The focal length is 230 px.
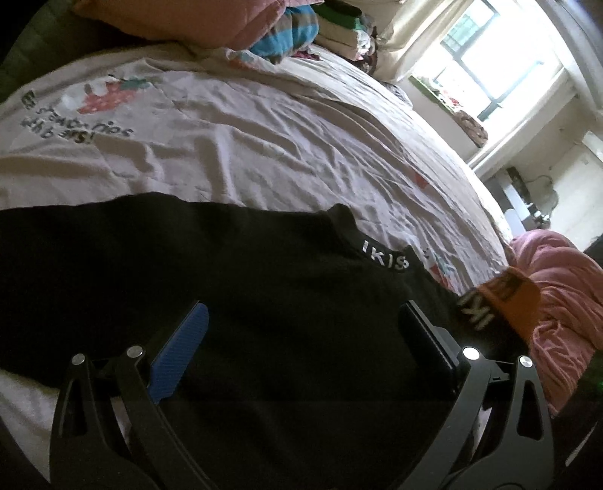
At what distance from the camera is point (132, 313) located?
11.4 cm

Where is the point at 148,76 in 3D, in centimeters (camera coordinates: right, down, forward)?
(-24.0, -25.8, 23.7)

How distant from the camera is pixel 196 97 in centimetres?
25.7

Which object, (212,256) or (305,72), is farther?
(305,72)

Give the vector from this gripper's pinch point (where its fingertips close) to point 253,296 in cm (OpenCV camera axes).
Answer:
(-3.5, 0.7, 3.7)

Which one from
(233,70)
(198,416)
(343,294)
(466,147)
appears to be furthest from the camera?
(466,147)

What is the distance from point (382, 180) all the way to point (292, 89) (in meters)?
0.248

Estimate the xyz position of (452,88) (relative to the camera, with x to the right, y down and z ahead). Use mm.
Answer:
(2118, -2113, 2196)

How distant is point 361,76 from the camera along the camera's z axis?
1.030 meters

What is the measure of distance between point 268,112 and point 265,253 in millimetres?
237

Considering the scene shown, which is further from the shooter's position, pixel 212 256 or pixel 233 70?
pixel 233 70

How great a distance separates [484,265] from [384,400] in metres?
0.527

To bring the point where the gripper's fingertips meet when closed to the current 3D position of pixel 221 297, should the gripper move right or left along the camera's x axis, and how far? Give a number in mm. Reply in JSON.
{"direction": "left", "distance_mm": 56}

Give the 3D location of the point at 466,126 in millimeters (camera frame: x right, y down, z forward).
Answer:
(1959, -1353, 1983)

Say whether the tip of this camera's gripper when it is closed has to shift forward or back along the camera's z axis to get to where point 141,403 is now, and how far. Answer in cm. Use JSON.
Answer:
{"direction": "back", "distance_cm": 9.0}

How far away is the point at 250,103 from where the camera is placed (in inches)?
12.19

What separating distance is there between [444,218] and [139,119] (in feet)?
1.897

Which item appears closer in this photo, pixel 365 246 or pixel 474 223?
pixel 365 246

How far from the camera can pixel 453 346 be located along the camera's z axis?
0.069 m

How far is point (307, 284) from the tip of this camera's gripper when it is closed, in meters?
0.069

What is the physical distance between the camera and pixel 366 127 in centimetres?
44.3

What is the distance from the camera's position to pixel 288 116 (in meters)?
0.336

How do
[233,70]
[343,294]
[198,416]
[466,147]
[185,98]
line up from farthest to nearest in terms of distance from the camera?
[466,147] → [233,70] → [185,98] → [343,294] → [198,416]

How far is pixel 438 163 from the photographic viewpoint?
0.758 metres

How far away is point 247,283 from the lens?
17.0cm

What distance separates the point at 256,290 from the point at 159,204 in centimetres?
10.2

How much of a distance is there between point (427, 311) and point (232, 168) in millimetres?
297
